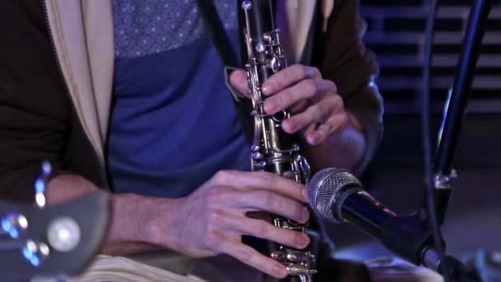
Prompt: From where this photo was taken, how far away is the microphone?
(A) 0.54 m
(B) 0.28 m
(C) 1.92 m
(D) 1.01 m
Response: D

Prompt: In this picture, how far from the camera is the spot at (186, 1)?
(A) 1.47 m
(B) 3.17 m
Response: A

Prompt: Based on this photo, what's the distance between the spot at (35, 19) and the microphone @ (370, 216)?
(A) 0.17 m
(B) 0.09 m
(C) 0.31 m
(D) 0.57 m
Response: D

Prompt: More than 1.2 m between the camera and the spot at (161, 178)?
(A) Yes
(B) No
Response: A

